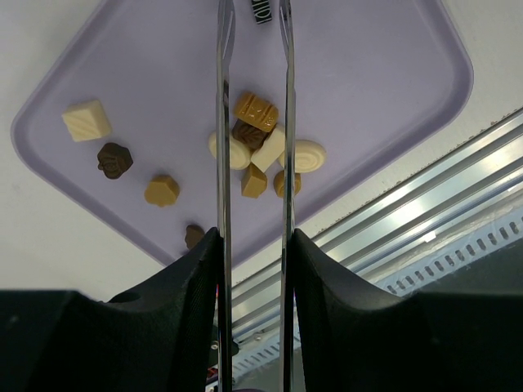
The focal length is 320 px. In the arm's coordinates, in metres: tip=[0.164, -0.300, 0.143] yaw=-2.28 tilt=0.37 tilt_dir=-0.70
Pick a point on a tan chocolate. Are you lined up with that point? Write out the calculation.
Tan chocolate: at (255, 180)
Where the gripper would land: (256, 151)
Error right in the image ≈ -0.001 m
Error up in the image ≈ -0.023 m
Image right, in the arm's axes = (cos(yaw), sin(yaw)) = (cos(-2.28), sin(-2.28)) = (-0.651, -0.759)
Image up, in the arm's axes = (-sin(yaw), cos(yaw)) = (0.759, -0.651)
Move = error right · image right + error up · image up = -0.001 · (-0.651, -0.759) + (-0.023) · (0.759, -0.651) = (-0.017, 0.016) m
New position = tip + move = (0.164, -0.300) + (-0.017, 0.016) = (0.147, -0.284) m
Length of the move = √((-0.017)² + 0.016²) = 0.023 m
Lined up (within 0.02 m)? 0.023 ≥ 0.02, so no
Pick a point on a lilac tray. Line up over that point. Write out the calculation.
Lilac tray: at (384, 69)
Where the gripper would land: (256, 151)
Error right in the image ≈ 0.093 m
Error up in the image ≈ 0.057 m
Image right, in the arm's axes = (cos(yaw), sin(yaw)) = (cos(-2.28), sin(-2.28)) = (-0.651, -0.759)
Image up, in the arm's axes = (-sin(yaw), cos(yaw)) = (0.759, -0.651)
Move = error right · image right + error up · image up = 0.093 · (-0.651, -0.759) + 0.057 · (0.759, -0.651) = (-0.017, -0.108) m
New position = tip + move = (0.164, -0.300) + (-0.017, -0.108) = (0.147, -0.408) m
Length of the move = √((-0.017)² + (-0.108)²) = 0.109 m
Already lined up (within 0.02 m)? 0.109 ≥ 0.02, so no
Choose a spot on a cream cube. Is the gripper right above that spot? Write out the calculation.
Cream cube: at (86, 120)
Where the gripper would land: (256, 151)
Error right in the image ≈ -0.126 m
Error up in the image ≈ 0.024 m
Image right, in the arm's axes = (cos(yaw), sin(yaw)) = (cos(-2.28), sin(-2.28)) = (-0.651, -0.759)
Image up, in the arm's axes = (-sin(yaw), cos(yaw)) = (0.759, -0.651)
Move = error right · image right + error up · image up = -0.126 · (-0.651, -0.759) + 0.024 · (0.759, -0.651) = (0.100, 0.080) m
New position = tip + move = (0.164, -0.300) + (0.100, 0.080) = (0.264, -0.220) m
Length of the move = √(0.100² + 0.080²) = 0.128 m
Lined up (within 0.02 m)? 0.128 ≥ 0.02, so no
